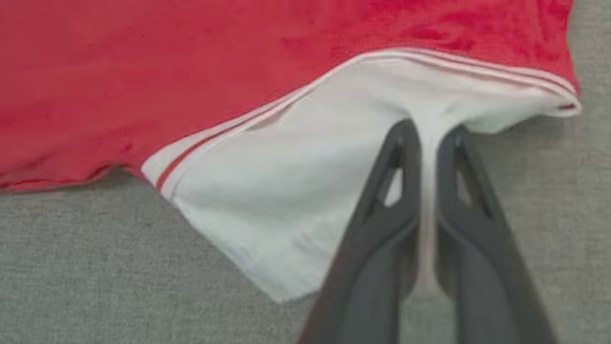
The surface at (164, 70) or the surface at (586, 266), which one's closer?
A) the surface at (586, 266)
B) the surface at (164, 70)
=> A)
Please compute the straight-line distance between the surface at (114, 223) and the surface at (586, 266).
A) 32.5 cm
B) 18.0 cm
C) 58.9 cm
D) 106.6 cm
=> B)
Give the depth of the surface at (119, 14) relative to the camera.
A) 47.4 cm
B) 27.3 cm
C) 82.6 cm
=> B)
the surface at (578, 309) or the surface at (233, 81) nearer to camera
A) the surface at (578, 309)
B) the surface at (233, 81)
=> A)
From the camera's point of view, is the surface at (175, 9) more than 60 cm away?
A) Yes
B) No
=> B)
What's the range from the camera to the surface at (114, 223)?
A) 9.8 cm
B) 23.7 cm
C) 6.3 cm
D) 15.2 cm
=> B)
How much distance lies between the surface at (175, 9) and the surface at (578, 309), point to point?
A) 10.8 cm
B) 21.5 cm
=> B)
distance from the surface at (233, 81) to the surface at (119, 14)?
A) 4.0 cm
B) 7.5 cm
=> B)
